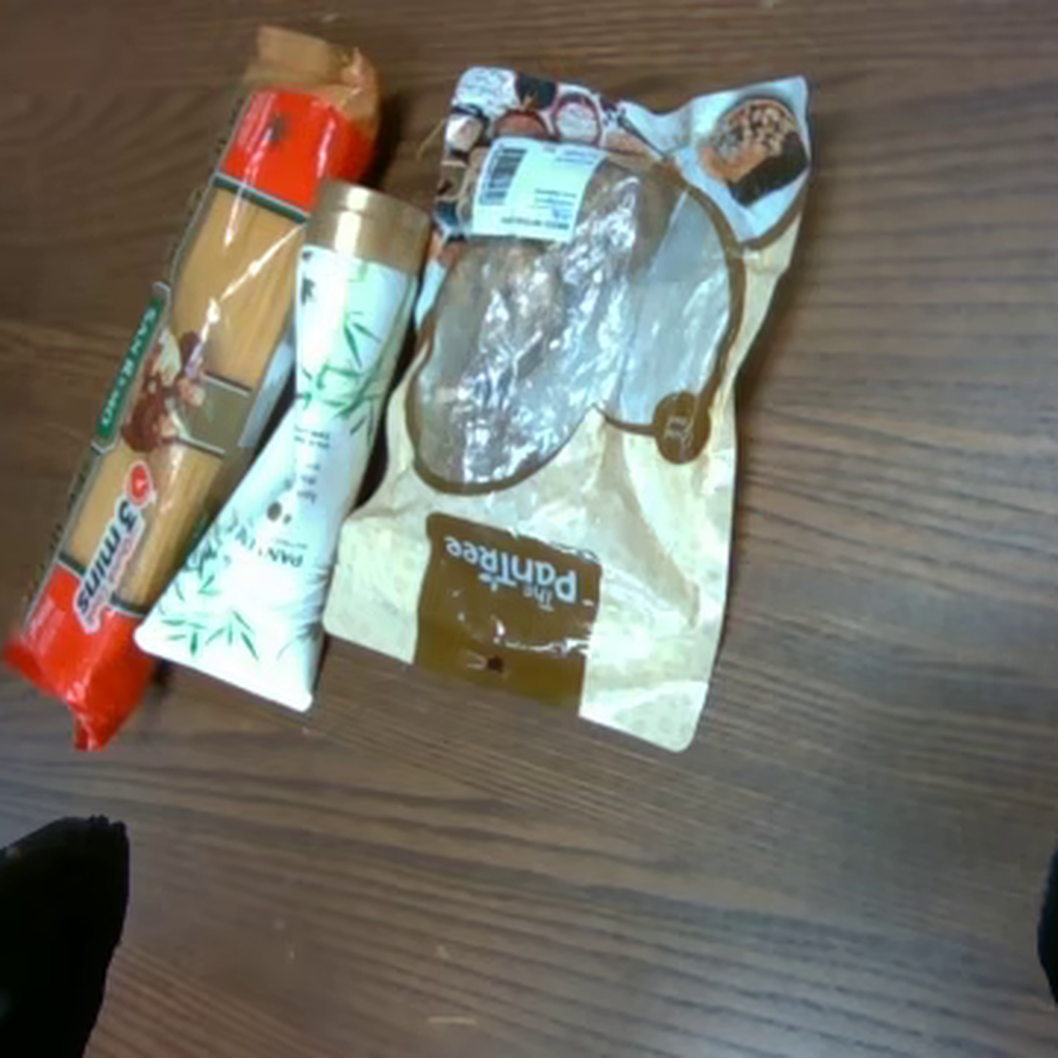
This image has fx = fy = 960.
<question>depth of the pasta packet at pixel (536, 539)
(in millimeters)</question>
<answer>It's roughly 343 mm from the lens.</answer>
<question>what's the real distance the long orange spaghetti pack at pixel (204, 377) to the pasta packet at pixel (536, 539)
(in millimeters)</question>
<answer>Best guess: 140 mm.</answer>
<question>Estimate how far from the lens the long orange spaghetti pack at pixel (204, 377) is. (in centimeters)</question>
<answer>Roughly 35.7 cm.</answer>
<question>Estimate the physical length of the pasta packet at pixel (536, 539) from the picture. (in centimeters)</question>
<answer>It measures roughly 21.8 cm.</answer>
